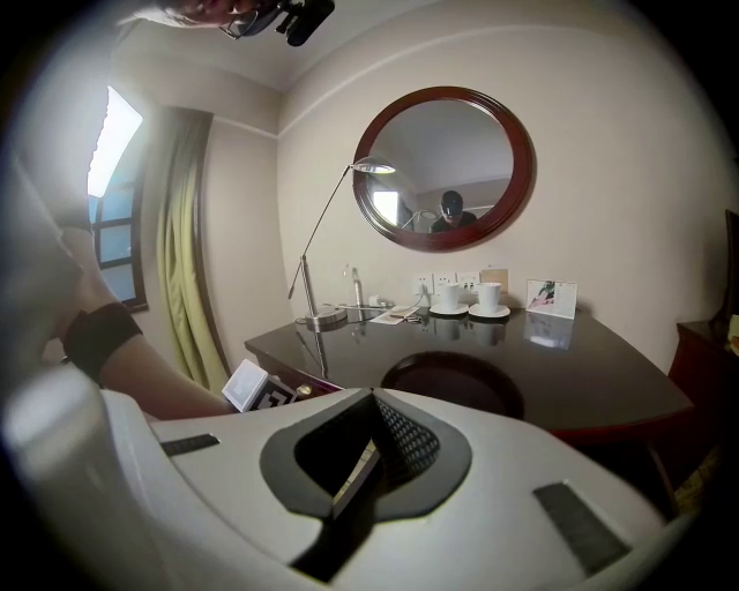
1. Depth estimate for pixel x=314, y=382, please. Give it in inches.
13.3 in
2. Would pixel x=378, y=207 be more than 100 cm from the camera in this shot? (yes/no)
No
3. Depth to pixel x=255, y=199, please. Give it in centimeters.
104.4 cm
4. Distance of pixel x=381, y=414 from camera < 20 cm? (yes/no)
Yes
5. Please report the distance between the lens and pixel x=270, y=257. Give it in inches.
46.7 in
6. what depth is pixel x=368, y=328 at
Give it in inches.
22.6 in
